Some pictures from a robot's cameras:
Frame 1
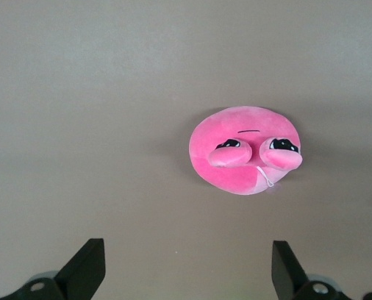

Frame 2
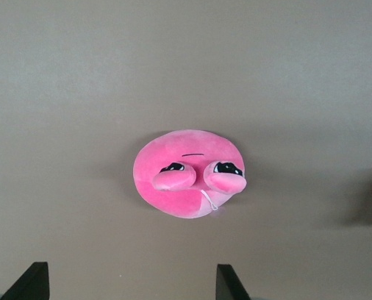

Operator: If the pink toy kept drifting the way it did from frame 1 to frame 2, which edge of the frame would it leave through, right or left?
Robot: left
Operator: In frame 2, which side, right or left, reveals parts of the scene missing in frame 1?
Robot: right
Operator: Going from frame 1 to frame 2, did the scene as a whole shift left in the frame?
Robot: yes
